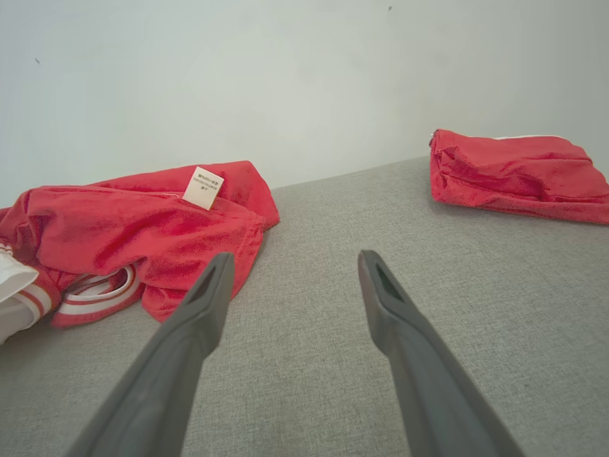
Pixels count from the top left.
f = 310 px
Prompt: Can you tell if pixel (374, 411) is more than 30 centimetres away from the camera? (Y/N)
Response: N

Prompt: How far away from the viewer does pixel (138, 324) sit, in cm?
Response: Depth: 24.2 centimetres.

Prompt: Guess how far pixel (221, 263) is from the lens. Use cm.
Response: About 10.0 centimetres from the camera.

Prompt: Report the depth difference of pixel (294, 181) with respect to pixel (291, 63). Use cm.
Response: Looks like 8.6 centimetres.

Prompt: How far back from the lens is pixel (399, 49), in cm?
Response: Depth: 53.9 centimetres.

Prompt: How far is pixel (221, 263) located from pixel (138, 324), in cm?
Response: roughly 18.8 centimetres

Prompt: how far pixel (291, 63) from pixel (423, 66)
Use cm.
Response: I get 22.8 centimetres.

